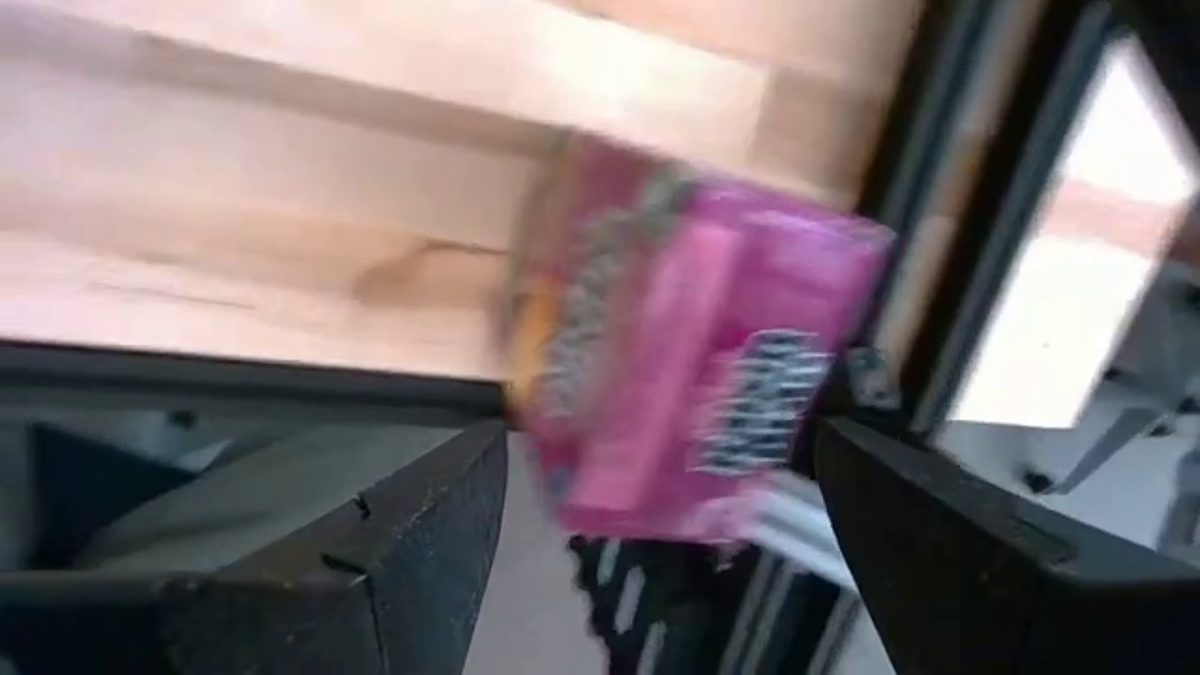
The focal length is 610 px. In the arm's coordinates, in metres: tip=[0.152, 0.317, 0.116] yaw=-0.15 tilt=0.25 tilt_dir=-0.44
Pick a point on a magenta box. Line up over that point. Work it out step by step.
Magenta box: at (685, 345)
Going straight down, the gripper lands at: (665, 440)
Gap right in the image ≈ 0.002 m
Gap up in the image ≈ 0.019 m
Image right, in the arm's axes = (cos(yaw), sin(yaw)) = (cos(-0.15), sin(-0.15)) = (0.989, -0.149)
Image up, in the arm's axes = (-sin(yaw), cos(yaw)) = (0.149, 0.989)
Move = gap right × image right + gap up × image up = 0.002 × (0.989, -0.149) + 0.019 × (0.149, 0.989) = (0.005, 0.018) m
Goal = tip + move = (0.152, 0.317) + (0.005, 0.018) = (0.157, 0.335) m
Length of the move = √(0.005² + 0.018²) = 0.019 m
Lined up already (within 0.02 m)? 0.019 < 0.02, so yes
